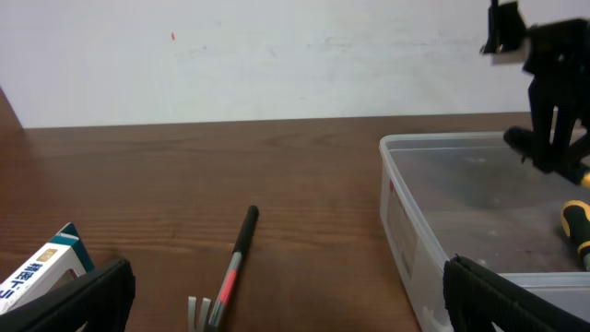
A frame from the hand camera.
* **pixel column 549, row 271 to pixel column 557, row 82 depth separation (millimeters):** 80
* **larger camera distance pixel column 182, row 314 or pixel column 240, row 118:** pixel column 240, row 118
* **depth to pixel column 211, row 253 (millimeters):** 326
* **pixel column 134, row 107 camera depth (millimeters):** 592
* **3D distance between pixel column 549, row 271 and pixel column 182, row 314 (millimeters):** 354
